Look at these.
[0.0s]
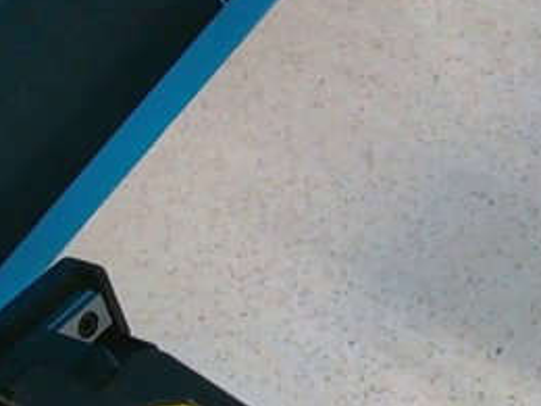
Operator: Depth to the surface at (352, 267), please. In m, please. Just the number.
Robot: 0.535
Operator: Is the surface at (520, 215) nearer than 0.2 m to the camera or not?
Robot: No
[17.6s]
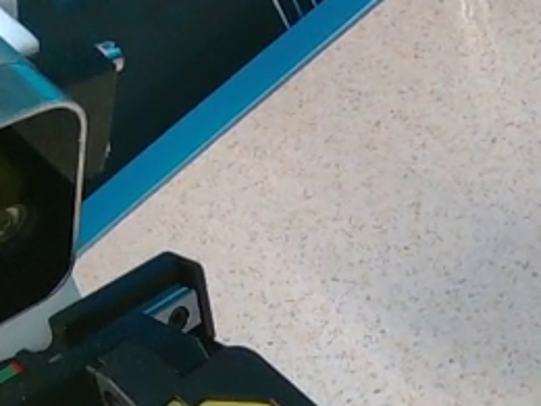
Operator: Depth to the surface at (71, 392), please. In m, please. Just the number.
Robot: 0.145
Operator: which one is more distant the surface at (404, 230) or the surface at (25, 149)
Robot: surface at (404, 230)
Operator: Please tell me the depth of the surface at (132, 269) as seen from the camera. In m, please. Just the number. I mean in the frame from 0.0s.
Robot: 0.649
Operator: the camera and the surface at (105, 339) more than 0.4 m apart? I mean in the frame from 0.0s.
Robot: No
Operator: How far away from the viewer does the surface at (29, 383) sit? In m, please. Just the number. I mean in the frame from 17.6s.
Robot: 0.144
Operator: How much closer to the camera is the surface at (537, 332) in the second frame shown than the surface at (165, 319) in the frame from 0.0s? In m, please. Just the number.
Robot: 0.118
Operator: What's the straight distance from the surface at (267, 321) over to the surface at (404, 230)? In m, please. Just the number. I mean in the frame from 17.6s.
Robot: 0.117
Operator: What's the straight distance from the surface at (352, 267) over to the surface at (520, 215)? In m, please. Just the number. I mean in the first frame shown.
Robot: 0.114
